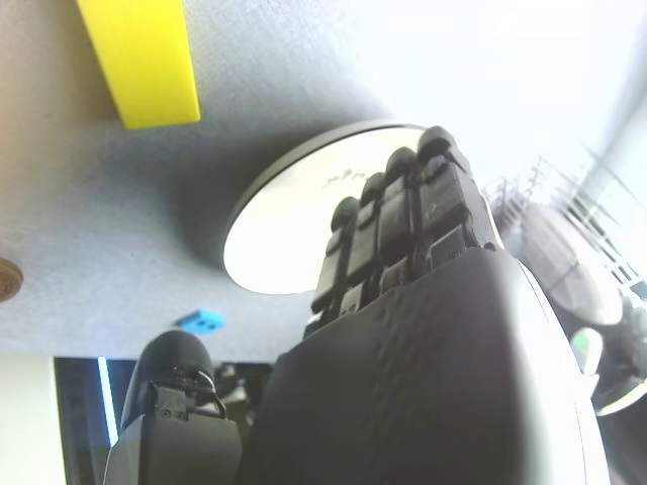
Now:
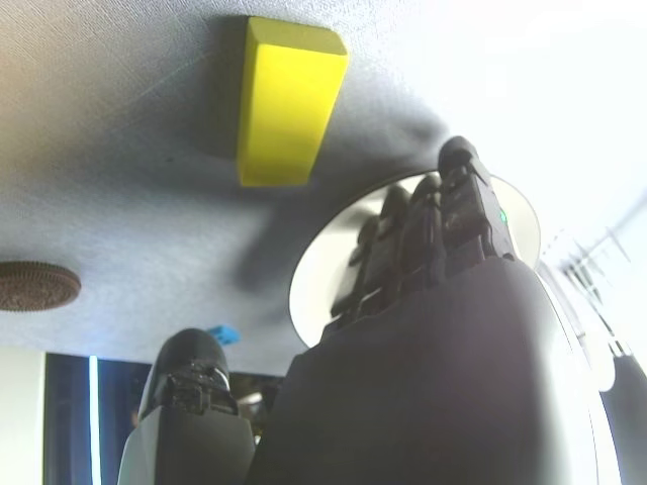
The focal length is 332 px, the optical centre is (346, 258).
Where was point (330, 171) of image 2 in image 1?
[237, 109]
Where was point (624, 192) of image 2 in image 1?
[599, 105]
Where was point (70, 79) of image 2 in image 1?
out of view
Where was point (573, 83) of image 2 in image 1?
out of view
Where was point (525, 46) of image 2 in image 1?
out of view
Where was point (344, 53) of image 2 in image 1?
out of view
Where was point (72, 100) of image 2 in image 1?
out of view
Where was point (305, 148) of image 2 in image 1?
[176, 73]
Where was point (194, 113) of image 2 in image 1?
[49, 55]
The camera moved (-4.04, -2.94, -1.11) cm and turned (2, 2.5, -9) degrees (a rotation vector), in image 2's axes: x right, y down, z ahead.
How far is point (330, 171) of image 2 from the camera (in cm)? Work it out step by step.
In image 1: (237, 109)
Lens distortion: small
Without the rotation = (237, 109) rotated by (-2, -2.5, 9) degrees = (247, 105)
Shift in x = 247 - 330 = -83 px
Pixels from centre = 247 - 346 = -99 px
Depth = (focal length * move right - pixels from centre * move ahead) / shift = (332 * (-4.04) - (-99) * (-1.11)) / (-83) = (-1341.28 - 109.89) / (-83) = -1451.17 / (-83) = 17.5 cm
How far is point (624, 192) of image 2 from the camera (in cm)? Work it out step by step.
In image 1: (599, 105)
Lens distortion: small
Without the rotation = (599, 105) rotated by (-2, -2.5, 9) degrees = (593, 162)
Shift in x = 593 - 624 = -31 px
Pixels from centre = 593 - 346 = 247 px
Depth = (focal length * move right - pixels from centre * move ahead) / shift = (332 * (-4.04) - 247 * (-1.11)) / (-31) = (-1341.28 - (-274.17)) / (-31) = -1067.11 / (-31) = 34.4 cm
